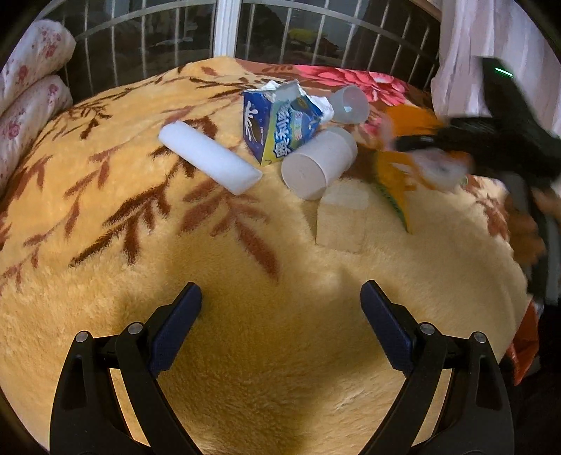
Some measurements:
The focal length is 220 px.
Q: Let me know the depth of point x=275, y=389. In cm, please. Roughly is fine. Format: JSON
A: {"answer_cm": 8}
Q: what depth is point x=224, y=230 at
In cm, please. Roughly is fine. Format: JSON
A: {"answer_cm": 15}
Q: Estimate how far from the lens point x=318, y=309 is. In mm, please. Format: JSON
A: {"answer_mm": 116}
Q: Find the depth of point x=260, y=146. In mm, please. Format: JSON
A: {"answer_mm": 194}
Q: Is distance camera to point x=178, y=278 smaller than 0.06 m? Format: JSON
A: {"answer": false}
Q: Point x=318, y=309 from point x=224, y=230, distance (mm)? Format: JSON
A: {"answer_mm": 85}
